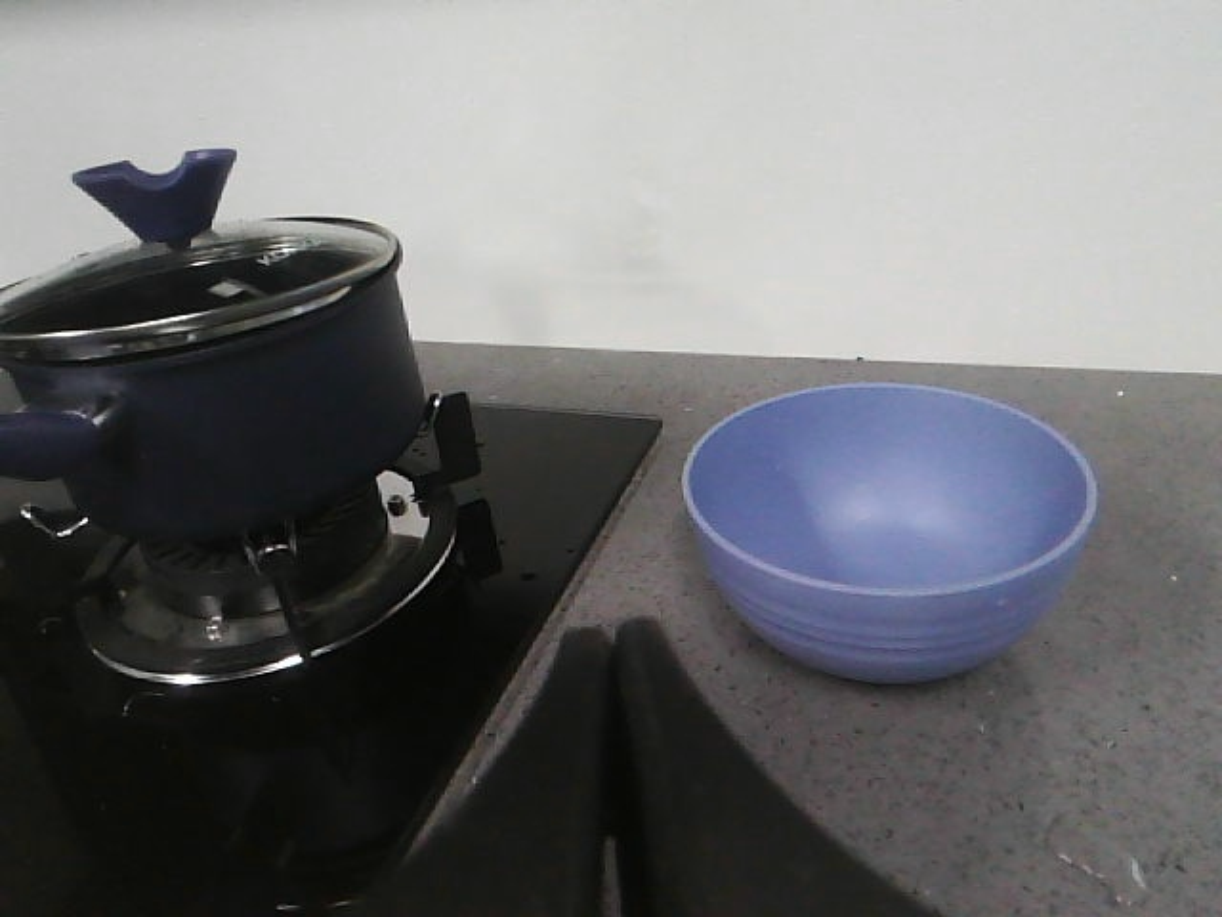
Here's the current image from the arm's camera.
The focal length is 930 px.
**Which way should the gripper drift, right or left, to bump into the lighter blue bowl at (888, 530)?**
right

**Suppose the photo fades out column by column, beginning on the right. Is the lighter blue bowl at (888, 530) gone before the middle of the picture?**
yes

